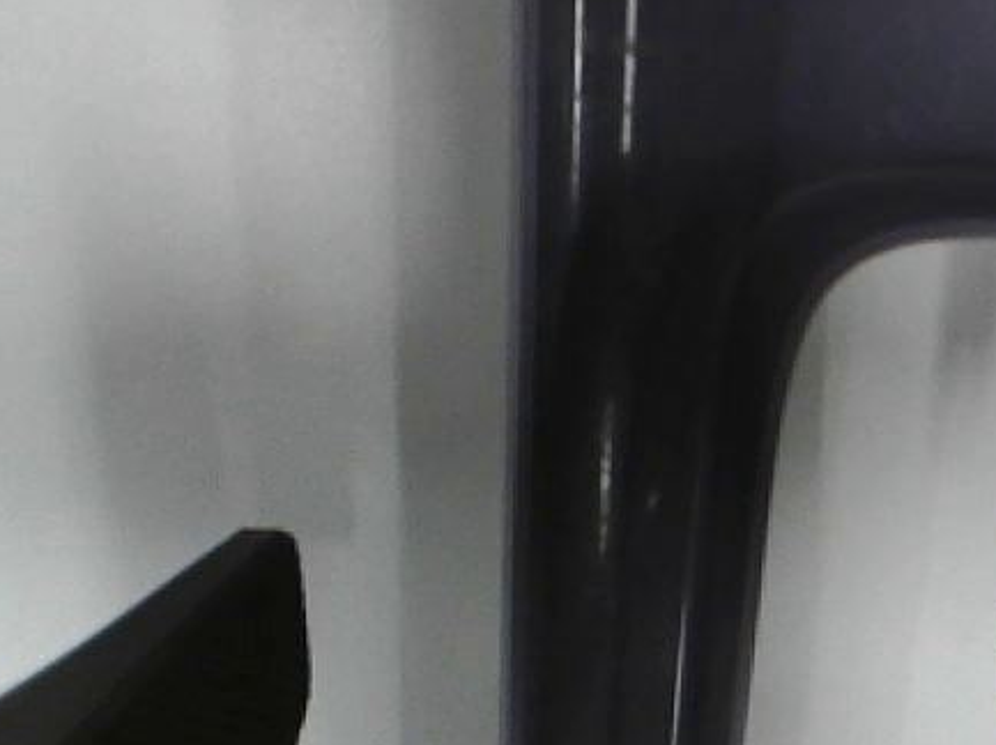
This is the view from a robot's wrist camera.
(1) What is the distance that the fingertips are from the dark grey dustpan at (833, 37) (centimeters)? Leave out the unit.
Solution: 7.0
